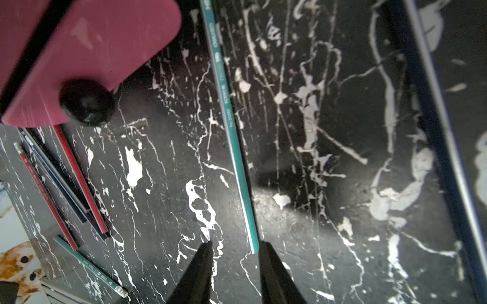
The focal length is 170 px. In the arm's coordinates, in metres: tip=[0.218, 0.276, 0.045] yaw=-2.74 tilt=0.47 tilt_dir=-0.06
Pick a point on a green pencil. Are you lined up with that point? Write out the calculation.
Green pencil: at (208, 14)
Going straight down, the gripper lands at: (257, 215)
Gap right in the image ≈ -0.035 m
Gap up in the image ≈ 0.123 m
Image right, in the arm's axes = (cos(yaw), sin(yaw)) = (cos(-2.74), sin(-2.74)) = (-0.920, -0.391)
Image up, in the arm's axes = (-sin(yaw), cos(yaw)) = (0.391, -0.920)
Move = gap right · image right + gap up · image up = -0.035 · (-0.920, -0.391) + 0.123 · (0.391, -0.920) = (0.080, -0.099) m
Goal = tip + move = (0.218, 0.276) + (0.080, -0.099) = (0.298, 0.177) m
Distance to move = √(0.080² + (-0.099)²) = 0.127 m
Lined up (within 0.02 m)? 0.127 ≥ 0.02, so no
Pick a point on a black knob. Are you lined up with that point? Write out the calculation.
Black knob: at (87, 101)
Going straight down, the gripper lands at: (257, 215)
Gap right in the image ≈ -0.108 m
Gap up in the image ≈ 0.075 m
Image right, in the arm's axes = (cos(yaw), sin(yaw)) = (cos(-2.74), sin(-2.74)) = (-0.920, -0.391)
Image up, in the arm's axes = (-sin(yaw), cos(yaw)) = (0.391, -0.920)
Move = gap right · image right + gap up · image up = -0.108 · (-0.920, -0.391) + 0.075 · (0.391, -0.920) = (0.129, -0.027) m
Goal = tip + move = (0.218, 0.276) + (0.129, -0.027) = (0.347, 0.249) m
Distance to move = √(0.129² + (-0.027)²) = 0.132 m
Lined up (within 0.02 m)? 0.132 ≥ 0.02, so no
